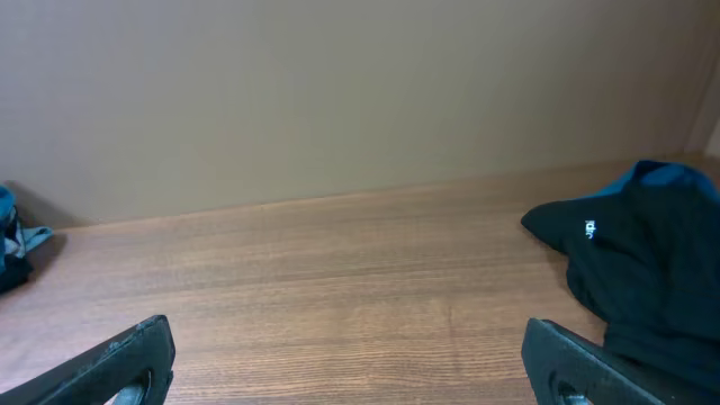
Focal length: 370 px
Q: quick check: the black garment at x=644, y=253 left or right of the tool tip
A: Right.
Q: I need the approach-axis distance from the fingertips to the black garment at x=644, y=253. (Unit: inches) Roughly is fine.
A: 9 inches.
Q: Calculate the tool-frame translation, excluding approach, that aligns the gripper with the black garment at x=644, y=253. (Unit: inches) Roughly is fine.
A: Right by 11 inches / down by 5 inches.
